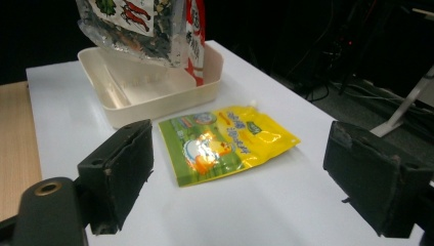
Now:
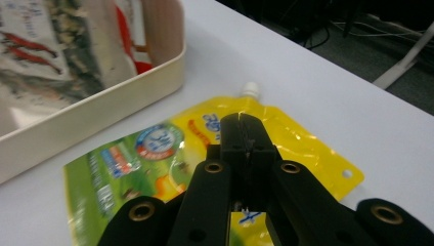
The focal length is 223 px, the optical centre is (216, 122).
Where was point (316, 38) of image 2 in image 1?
[317, 93]
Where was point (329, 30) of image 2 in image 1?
[328, 88]
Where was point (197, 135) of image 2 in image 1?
[223, 118]
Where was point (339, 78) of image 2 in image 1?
[305, 107]
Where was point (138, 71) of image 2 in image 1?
[197, 84]
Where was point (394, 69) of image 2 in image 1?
[382, 126]
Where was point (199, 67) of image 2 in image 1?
[224, 91]
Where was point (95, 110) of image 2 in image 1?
[176, 99]
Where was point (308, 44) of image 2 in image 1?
[310, 97]
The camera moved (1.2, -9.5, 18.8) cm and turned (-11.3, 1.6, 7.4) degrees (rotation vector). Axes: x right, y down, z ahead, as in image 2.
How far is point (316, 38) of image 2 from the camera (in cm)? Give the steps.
Same point in image 1: (317, 93)
Lens distortion: small
Without the rotation = (317, 93) rotated by (11.3, -1.6, -7.4) degrees = (307, 34)
Disparity in x = 307 - 316 = -9 px, too small to triangulate
Depth ≈ 151.1 cm
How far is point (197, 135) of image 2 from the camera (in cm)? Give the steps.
Same point in image 1: (223, 118)
Lens distortion: small
Without the rotation = (223, 118) rotated by (11.3, -1.6, -7.4) degrees = (213, 73)
Disparity in y = 73 - 135 = -62 px
Pixels from centre = 73 - 122 = -49 px
Depth = (focal length · move down - pixels from centre · move ahead) / disparity = (223 · (-9.5) - (-49) · 18.8) / (-62) = (-2118.5 - (-921.2)) / (-62) = -1197.3 / (-62) = 19.3 cm
